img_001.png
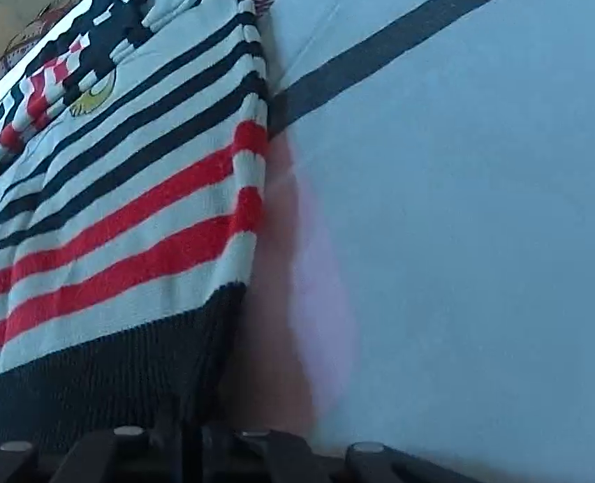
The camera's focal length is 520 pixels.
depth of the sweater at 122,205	25 cm.
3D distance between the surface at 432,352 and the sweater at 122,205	18 cm.
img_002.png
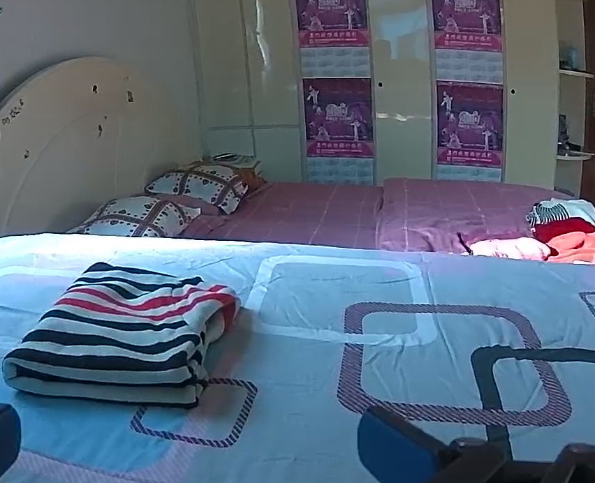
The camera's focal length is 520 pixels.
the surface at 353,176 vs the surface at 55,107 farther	The surface at 353,176.
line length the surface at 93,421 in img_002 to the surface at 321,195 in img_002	197 cm.
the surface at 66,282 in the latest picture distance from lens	80 cm.
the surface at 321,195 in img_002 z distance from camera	238 cm.
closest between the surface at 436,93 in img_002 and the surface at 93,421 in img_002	The surface at 93,421 in img_002.
